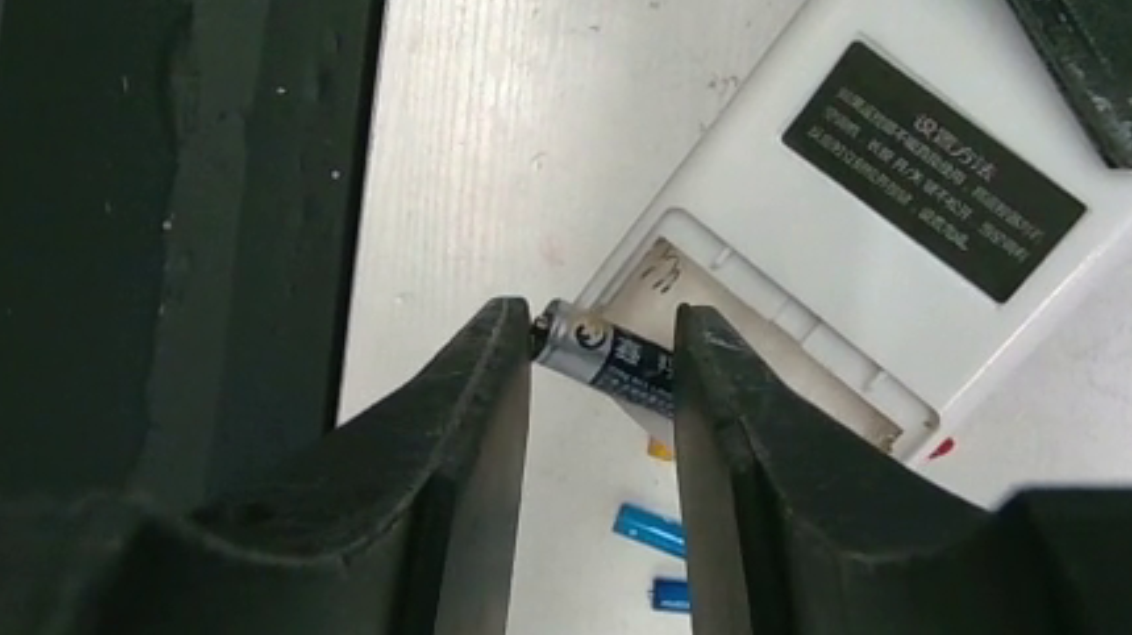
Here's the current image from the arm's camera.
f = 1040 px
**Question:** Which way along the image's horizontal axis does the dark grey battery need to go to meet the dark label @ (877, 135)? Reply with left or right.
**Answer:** Right

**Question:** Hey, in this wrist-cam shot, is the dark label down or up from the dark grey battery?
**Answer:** Up

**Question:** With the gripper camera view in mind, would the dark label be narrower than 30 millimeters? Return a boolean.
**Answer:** True

